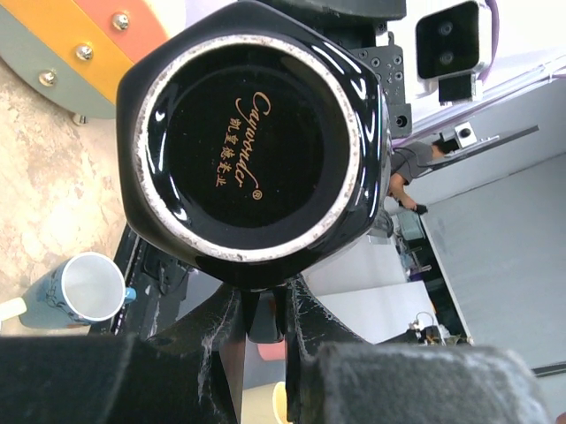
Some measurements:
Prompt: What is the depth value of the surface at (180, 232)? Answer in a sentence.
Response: The range from the camera to the surface at (180, 232) is 9.1 centimeters.

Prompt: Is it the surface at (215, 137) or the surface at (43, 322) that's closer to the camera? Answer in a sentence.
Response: Of the two, the surface at (215, 137) and the surface at (43, 322), the one nearest the camera is the surface at (215, 137).

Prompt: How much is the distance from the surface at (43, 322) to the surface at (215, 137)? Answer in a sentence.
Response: The segment joining the surface at (43, 322) and the surface at (215, 137) has a length of 43.0 centimeters.

